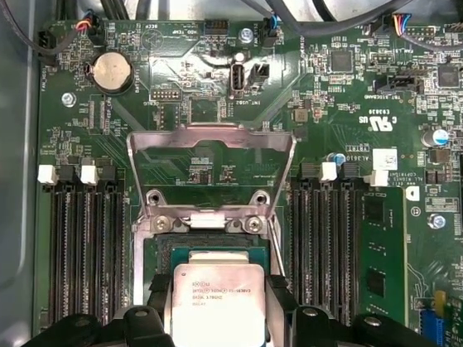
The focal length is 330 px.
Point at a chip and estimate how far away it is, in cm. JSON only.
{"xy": [341, 57], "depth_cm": 17.6}
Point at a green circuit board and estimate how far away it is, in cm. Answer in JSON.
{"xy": [339, 92], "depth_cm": 17.5}
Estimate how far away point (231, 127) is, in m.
0.17
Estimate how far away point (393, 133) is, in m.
0.17
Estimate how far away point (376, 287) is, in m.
0.15
